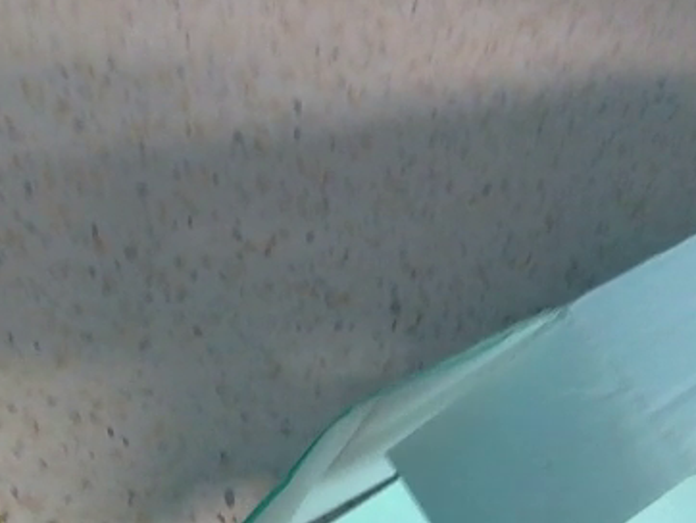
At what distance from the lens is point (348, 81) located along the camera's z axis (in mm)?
292

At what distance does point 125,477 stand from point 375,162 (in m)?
0.141

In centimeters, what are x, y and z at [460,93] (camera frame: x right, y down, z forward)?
(4.6, -6.8, 30.4)

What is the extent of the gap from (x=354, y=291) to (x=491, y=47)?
0.419 ft

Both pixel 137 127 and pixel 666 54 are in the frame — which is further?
pixel 666 54

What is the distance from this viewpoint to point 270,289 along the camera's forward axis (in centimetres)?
25.7

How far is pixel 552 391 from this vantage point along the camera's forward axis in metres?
0.151

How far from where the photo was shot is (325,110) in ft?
0.937

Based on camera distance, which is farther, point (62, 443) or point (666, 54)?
point (666, 54)

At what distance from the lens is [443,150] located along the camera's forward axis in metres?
0.293

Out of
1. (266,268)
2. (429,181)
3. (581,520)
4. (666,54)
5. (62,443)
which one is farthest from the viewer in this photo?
(666,54)

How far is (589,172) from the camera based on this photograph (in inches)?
12.09

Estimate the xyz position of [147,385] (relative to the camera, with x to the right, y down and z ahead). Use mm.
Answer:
(-63, 39, 237)

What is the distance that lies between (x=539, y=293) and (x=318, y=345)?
8.9 centimetres

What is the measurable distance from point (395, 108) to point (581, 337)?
16.1 cm

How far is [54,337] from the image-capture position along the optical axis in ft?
0.771

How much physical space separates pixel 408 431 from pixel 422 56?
0.634 ft

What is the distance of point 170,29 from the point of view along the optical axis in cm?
28.0

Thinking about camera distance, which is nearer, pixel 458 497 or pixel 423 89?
pixel 458 497

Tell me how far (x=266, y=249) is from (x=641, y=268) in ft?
0.443

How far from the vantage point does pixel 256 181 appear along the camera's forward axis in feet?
0.882

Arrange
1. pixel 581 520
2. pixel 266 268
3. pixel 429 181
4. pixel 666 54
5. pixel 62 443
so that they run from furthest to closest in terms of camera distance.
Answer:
pixel 666 54 → pixel 429 181 → pixel 266 268 → pixel 62 443 → pixel 581 520

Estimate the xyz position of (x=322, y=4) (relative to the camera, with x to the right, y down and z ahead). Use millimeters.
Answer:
(-10, -103, 301)
